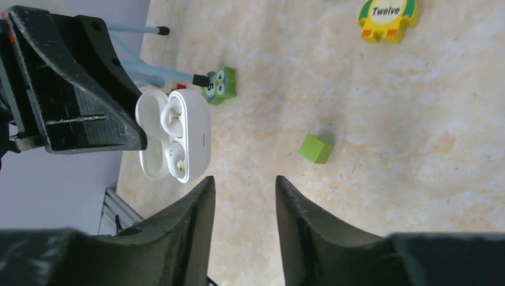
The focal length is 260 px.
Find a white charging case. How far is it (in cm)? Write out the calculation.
Pixel: (175, 155)
Endpoints: (172, 91), (172, 176)
Span in pixels = 176 - 91 = 85 px
Physical span ~ 6.1 cm
Distance from the camera = focal length * physical span / span in pixels = 260 * 6.1 / 85 = 18.7 cm
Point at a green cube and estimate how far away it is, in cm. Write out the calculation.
Pixel: (316, 148)
Endpoints: (302, 143), (328, 156)
Span in pixels = sqrt((328 - 302)**2 + (156 - 143)**2) = 29 px
Physical span ~ 3.3 cm
Distance from the camera = focal length * physical span / span in pixels = 260 * 3.3 / 29 = 29.6 cm
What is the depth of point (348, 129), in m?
0.289
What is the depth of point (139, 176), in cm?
61.2
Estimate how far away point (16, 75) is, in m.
0.180
